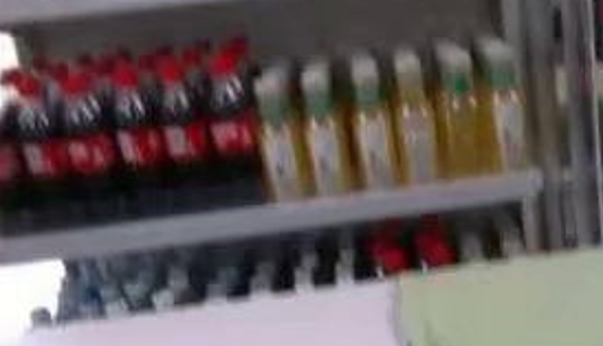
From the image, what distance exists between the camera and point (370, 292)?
0.520 metres

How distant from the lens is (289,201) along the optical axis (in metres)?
0.823

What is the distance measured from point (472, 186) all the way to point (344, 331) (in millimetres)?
364

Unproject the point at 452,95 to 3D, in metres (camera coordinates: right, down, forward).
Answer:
(0.166, -0.085, 0.789)

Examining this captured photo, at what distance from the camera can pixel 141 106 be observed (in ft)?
2.736

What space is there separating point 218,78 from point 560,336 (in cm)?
52.3

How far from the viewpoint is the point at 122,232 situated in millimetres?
829

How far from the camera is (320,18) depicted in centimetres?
101.8

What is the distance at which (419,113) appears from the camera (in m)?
0.791

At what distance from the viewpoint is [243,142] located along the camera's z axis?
832 millimetres

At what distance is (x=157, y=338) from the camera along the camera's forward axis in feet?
1.715

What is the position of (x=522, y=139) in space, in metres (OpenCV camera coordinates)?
(0.249, -0.038, 0.796)

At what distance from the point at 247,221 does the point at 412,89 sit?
22.9cm

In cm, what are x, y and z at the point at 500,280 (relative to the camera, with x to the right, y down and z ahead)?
(14.1, 7.6, 49.9)

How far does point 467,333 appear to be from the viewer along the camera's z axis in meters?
0.445
